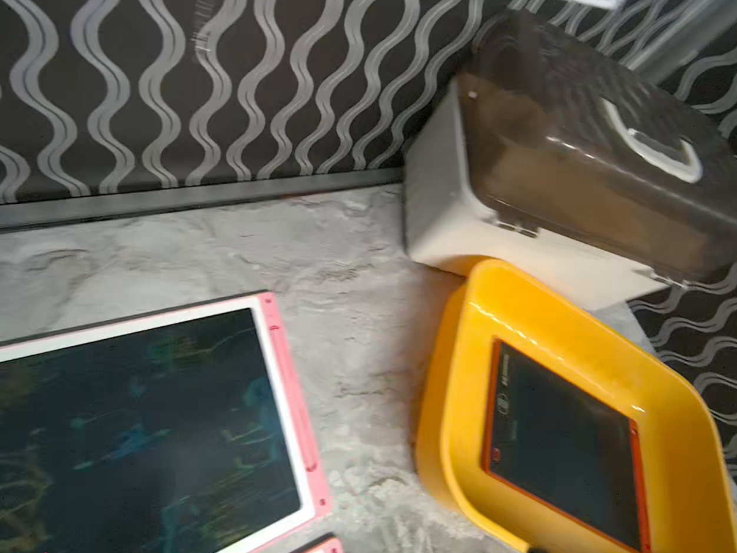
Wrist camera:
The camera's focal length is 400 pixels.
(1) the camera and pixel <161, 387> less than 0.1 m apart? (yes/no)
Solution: no
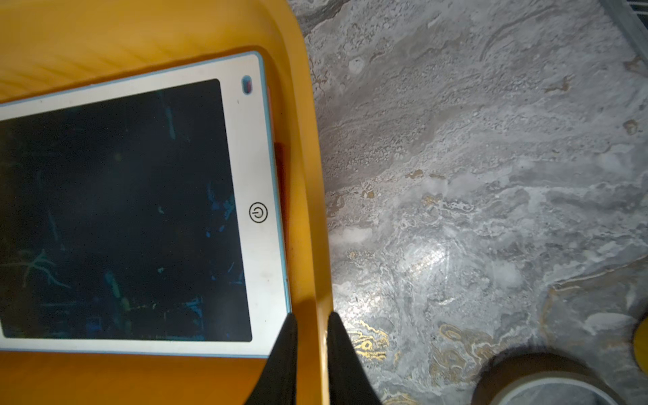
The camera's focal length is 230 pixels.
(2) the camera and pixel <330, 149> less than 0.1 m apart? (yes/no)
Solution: no
